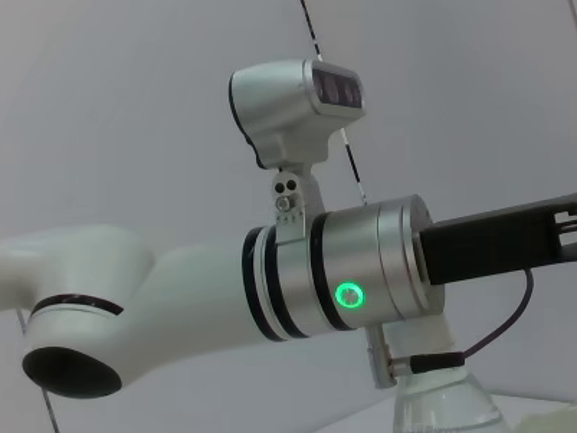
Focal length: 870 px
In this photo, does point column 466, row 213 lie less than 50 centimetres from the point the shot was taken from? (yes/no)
no
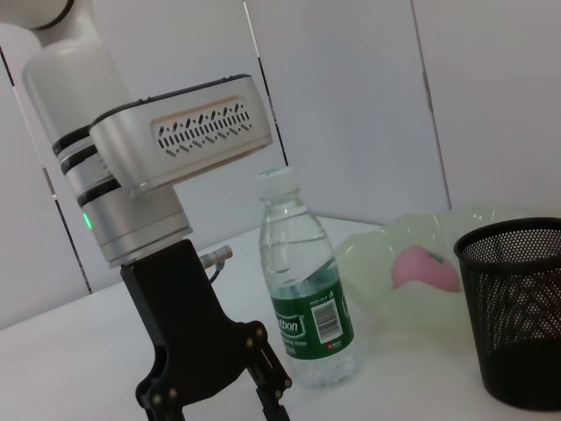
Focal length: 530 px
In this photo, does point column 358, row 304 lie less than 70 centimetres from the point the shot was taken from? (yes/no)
yes
